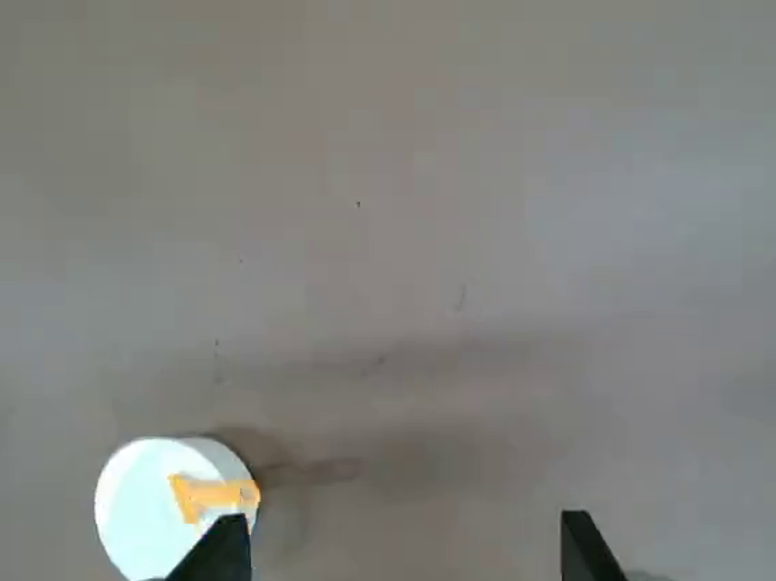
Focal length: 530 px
What's the planar correction from the current tool axis to the plate at (153,513), in metres? left: 0.219m, down: 0.121m
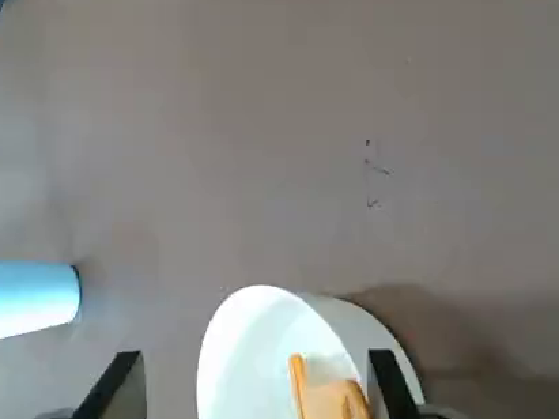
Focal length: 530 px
What's the planar correction from the current tool axis to the brush at (327,404), in metres? right: 0.025m, down: 0.051m
